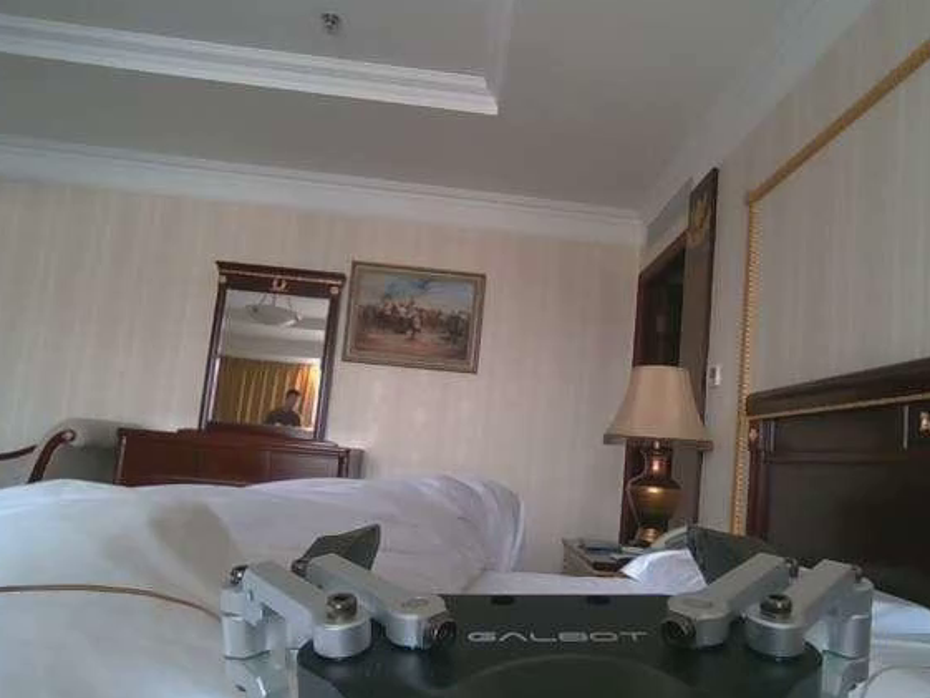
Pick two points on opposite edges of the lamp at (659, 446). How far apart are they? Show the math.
Real size ≈ 55.0 cm
Edge pixels: (637, 366), (676, 507)
Apparent size = sqrt((676 - 637)^2 + (507 - 366)^2) = 146 px
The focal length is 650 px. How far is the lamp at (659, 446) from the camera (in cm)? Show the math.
Depth = focal length * real size / apparent size = 650 * 55.0 / 146 = 244.9 cm
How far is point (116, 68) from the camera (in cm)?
280.9
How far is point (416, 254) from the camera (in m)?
3.738
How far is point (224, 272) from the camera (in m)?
3.570
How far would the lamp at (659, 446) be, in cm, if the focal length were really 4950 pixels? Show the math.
Depth = focal length * real size / apparent size = 4950 * 55.0 / 146 = 1864.7 cm
